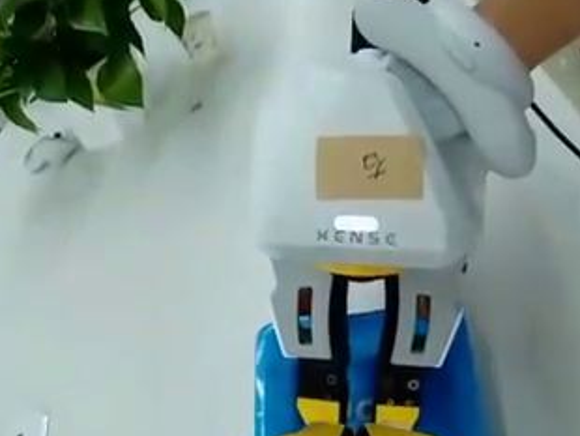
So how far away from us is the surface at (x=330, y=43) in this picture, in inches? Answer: 23.0 inches
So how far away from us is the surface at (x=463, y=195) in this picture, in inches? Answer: 3.8 inches
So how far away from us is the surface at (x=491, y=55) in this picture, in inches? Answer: 3.0 inches
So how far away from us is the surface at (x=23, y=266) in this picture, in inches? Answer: 16.9 inches
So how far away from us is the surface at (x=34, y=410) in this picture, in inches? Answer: 11.4 inches
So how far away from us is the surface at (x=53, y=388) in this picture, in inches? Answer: 11.9 inches
